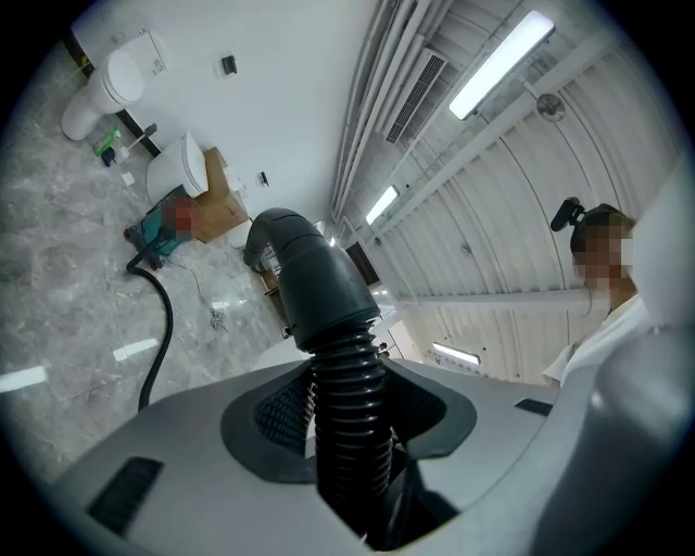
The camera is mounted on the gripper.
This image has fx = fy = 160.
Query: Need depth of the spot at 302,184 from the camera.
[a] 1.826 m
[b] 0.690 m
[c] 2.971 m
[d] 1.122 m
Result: [c]
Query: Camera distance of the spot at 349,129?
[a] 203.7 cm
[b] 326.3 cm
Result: [a]
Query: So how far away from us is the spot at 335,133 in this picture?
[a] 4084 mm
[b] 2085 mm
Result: [b]
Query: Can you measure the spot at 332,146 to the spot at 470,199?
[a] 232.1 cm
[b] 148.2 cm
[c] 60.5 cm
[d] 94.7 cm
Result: [a]
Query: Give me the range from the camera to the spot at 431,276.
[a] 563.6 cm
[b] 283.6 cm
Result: [b]
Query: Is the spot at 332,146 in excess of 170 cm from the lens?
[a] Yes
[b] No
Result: [a]
